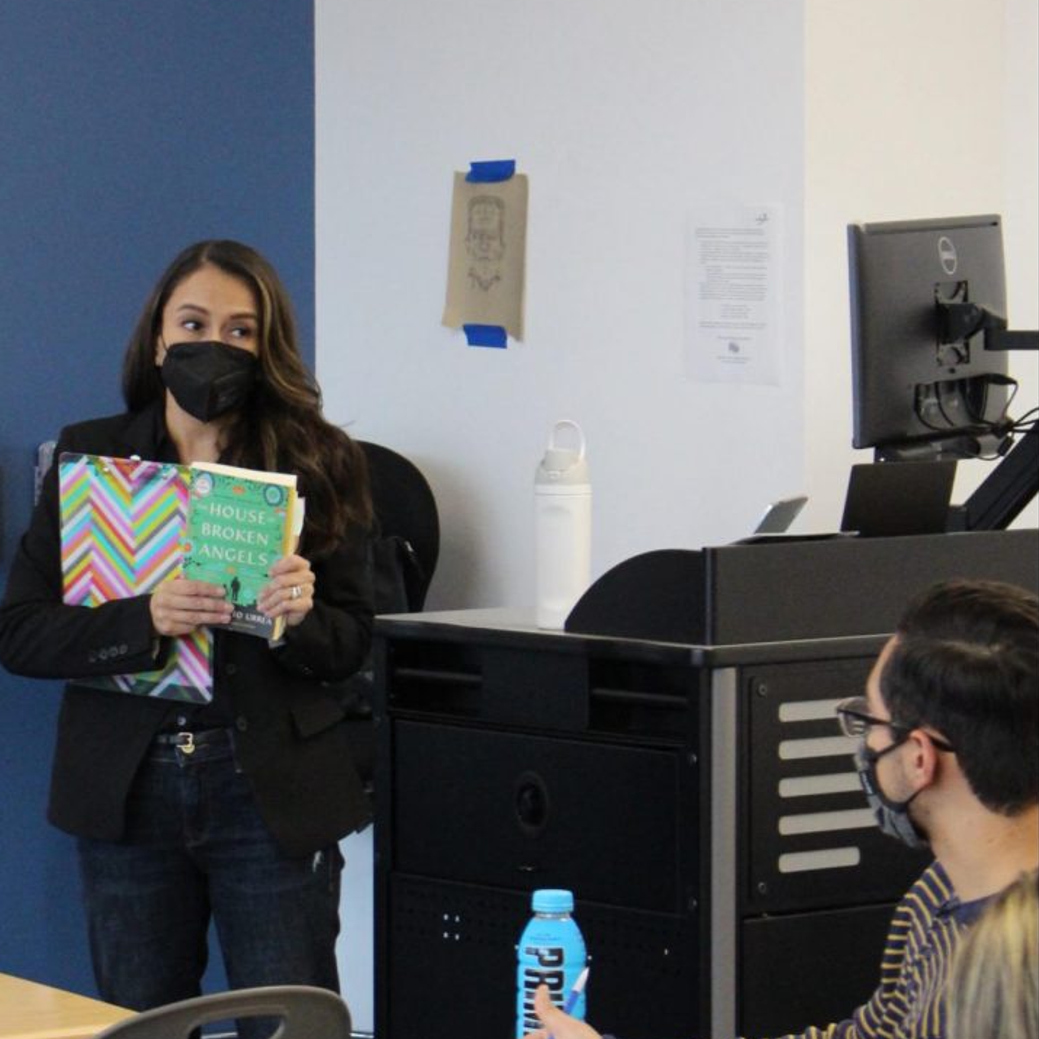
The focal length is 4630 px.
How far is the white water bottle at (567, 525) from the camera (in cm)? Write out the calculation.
Edges: (560, 421), (560, 627)
True span ≈ 30.6 cm
Span in pixels = 627 - 421 = 206 px
Distance from the camera = focal length · true span / span in pixels = 4630 · 30.6 / 206 = 687.8 cm
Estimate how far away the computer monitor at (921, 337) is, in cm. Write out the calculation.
Edges: (933, 219), (933, 455)
True span ≈ 35.4 cm
Span in pixels = 455 - 219 = 236 px
Distance from the camera = focal length · true span / span in pixels = 4630 · 35.4 / 236 = 694.5 cm
